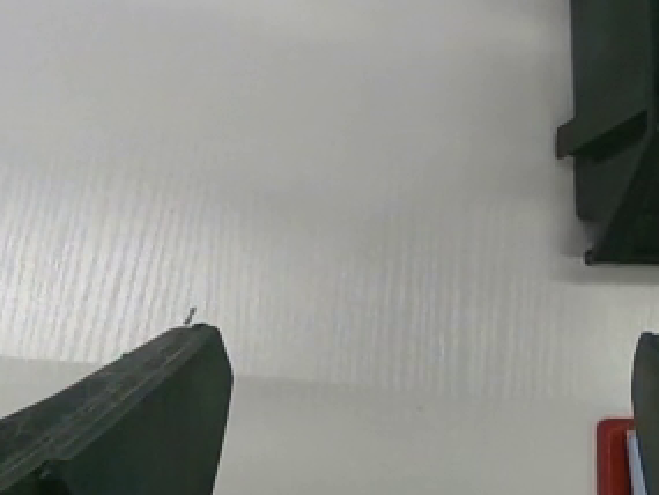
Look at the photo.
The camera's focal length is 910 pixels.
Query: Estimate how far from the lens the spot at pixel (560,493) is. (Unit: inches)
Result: about 14.0 inches
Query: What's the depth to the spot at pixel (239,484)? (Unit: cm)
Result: about 32.9 centimeters
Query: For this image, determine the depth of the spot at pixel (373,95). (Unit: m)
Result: about 0.368 meters
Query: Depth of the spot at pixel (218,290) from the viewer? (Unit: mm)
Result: about 340 millimeters
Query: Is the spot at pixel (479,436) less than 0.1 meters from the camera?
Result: no
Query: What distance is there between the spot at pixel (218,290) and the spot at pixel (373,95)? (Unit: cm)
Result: about 10.0 centimeters
